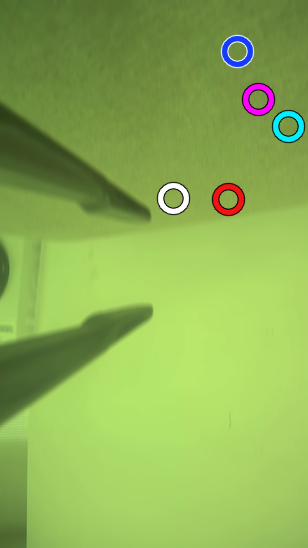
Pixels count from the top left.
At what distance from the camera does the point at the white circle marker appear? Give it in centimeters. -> 26
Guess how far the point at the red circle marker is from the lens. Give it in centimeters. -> 26
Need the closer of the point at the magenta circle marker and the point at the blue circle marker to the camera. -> point at the blue circle marker
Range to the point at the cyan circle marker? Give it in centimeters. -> 14
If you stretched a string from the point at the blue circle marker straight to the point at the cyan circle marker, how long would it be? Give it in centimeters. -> 7
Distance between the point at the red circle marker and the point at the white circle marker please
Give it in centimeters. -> 7
